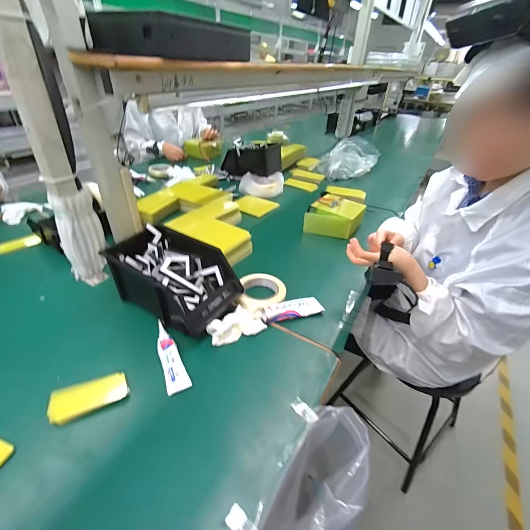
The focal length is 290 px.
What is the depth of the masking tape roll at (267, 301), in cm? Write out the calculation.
Edge pixels: (239, 297), (285, 297)
Real span ~ 10.6 cm
Apparent span = 285 - 239 = 46 px
Depth = focal length * real span / apparent span = 290 * 10.6 / 46 = 66.8 cm
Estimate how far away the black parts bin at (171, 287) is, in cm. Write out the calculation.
Edge pixels: (117, 243), (230, 312)
Real span ~ 28.8 cm
Apparent span = sqrt((230 - 117)**2 + (312 - 243)**2) = 132 px
Depth = focal length * real span / apparent span = 290 * 28.8 / 132 = 63.3 cm
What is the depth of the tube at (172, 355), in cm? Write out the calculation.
Edge pixels: (158, 321), (186, 390)
Real span ~ 13.4 cm
Apparent span = sqrt((186 - 158)**2 + (390 - 321)**2) = 74 px
Depth = focal length * real span / apparent span = 290 * 13.4 / 74 = 52.5 cm
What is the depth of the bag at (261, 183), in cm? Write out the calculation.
Edge pixels: (238, 186), (283, 185)
Real span ~ 19.2 cm
Apparent span = sqrt((283 - 238)**2 + (186 - 185)**2) = 45 px
Depth = focal length * real span / apparent span = 290 * 19.2 / 45 = 123.7 cm
